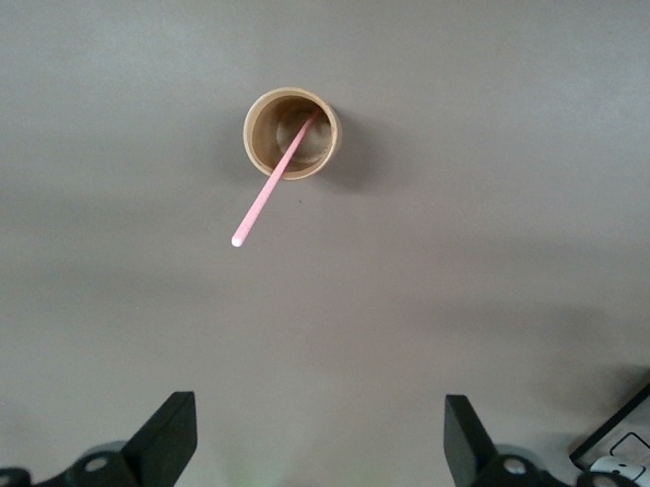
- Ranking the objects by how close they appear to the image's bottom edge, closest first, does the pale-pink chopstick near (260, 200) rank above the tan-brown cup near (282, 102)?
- yes
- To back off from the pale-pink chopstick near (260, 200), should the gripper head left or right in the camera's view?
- right
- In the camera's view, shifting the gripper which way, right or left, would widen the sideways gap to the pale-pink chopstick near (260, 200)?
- right
